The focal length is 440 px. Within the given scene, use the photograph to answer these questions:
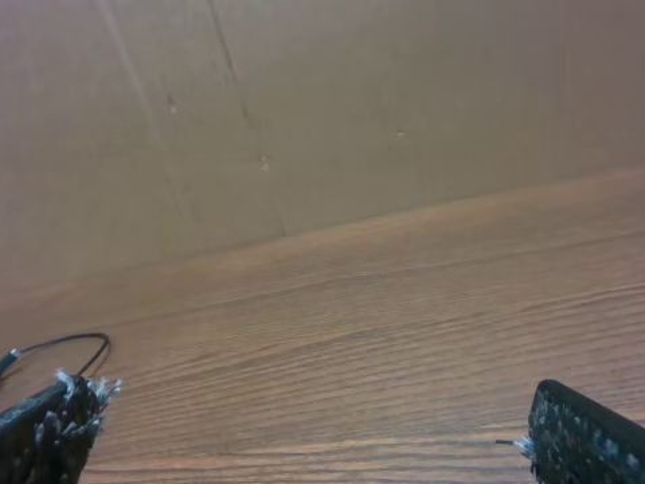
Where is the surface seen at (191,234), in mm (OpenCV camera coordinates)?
(-206, -12, 684)

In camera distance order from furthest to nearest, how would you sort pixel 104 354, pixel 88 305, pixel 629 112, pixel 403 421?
pixel 88 305 > pixel 629 112 > pixel 104 354 > pixel 403 421

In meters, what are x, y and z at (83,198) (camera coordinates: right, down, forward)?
(-0.372, -0.068, 0.675)

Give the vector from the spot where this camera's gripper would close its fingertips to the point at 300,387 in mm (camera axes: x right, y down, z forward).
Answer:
(-18, 88, 271)

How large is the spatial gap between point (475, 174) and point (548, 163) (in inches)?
3.80

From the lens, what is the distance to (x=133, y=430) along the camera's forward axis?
37.2cm

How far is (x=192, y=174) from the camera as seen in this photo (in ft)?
2.10

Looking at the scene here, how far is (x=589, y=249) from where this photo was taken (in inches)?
16.90

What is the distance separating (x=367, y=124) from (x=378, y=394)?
1.215 ft

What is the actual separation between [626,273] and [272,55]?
46.1cm

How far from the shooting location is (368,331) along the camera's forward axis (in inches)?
16.03

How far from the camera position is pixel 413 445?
289 millimetres

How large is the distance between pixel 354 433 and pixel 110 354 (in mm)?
324

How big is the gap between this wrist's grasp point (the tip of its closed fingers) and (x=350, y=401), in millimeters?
259

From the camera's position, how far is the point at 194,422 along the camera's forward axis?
363 mm

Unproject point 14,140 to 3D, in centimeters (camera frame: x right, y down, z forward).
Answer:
(-46.1, -15.2, 64.3)

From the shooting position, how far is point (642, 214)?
1.497 feet

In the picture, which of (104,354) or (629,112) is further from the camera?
(629,112)

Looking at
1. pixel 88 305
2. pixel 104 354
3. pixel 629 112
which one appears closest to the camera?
pixel 104 354

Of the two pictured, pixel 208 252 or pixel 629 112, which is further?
pixel 208 252

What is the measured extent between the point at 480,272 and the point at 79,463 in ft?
1.36

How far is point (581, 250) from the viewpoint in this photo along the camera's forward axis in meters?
0.43

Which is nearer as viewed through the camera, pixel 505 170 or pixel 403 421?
pixel 403 421

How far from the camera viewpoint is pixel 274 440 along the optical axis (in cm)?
32.4

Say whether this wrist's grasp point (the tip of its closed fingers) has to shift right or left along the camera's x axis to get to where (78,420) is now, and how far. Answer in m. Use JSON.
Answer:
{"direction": "left", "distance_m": 0.048}

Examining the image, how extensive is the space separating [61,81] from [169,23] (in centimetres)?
18.3

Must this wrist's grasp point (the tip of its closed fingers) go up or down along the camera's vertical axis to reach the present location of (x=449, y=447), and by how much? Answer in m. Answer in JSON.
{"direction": "down", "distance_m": 0.098}
